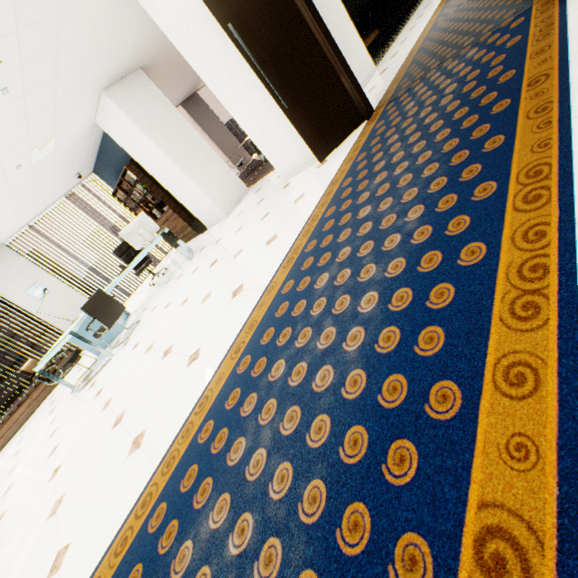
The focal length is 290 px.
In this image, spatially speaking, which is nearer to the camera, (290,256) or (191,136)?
(290,256)

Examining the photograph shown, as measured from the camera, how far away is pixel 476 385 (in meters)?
0.91

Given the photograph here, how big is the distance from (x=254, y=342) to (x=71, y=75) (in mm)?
4824

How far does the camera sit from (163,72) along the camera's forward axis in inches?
264

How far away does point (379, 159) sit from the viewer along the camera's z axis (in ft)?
8.73

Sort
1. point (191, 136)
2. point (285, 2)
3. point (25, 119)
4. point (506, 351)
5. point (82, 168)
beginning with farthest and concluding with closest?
point (82, 168) > point (191, 136) > point (25, 119) > point (285, 2) > point (506, 351)

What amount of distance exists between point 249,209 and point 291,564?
498 cm

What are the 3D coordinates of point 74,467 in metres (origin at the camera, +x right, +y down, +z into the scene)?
(-2.05, 1.70, 2.76)

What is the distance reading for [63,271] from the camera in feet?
174

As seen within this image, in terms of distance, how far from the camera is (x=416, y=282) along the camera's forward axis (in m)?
1.36

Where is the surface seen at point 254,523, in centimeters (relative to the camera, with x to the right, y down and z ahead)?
(-13, 90, 111)

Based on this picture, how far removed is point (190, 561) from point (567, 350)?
5.14 ft

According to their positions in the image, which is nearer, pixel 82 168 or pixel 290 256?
pixel 290 256

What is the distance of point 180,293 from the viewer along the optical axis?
15.2ft

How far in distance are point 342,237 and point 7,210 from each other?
7.16 meters

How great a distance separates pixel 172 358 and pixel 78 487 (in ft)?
4.02

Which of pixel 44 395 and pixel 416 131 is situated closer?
pixel 416 131

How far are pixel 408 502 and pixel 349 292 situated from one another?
1.02m

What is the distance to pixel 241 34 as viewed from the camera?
3.24m

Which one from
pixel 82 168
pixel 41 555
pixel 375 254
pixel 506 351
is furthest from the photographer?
pixel 82 168

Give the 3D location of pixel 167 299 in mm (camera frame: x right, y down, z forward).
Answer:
(-2088, 179, 4969)

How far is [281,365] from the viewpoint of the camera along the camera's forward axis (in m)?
1.64

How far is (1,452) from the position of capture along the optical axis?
608 centimetres
